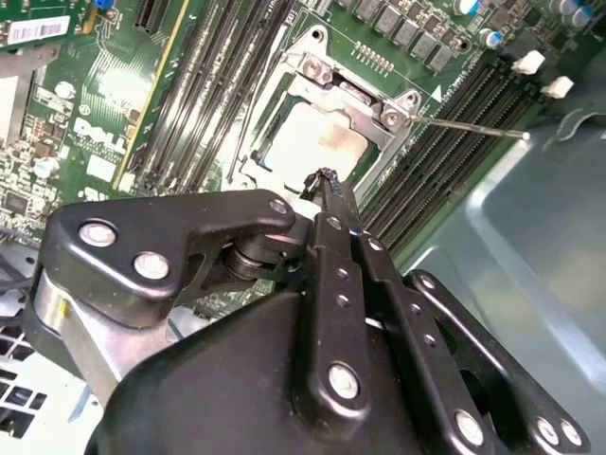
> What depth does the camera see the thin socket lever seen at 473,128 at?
0.193 m
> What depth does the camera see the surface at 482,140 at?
0.201 m
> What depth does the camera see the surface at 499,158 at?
0.209 m
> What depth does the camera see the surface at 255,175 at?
0.202 m
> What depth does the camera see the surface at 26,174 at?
0.205 m
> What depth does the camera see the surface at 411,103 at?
0.191 m
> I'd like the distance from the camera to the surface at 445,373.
0.078 m
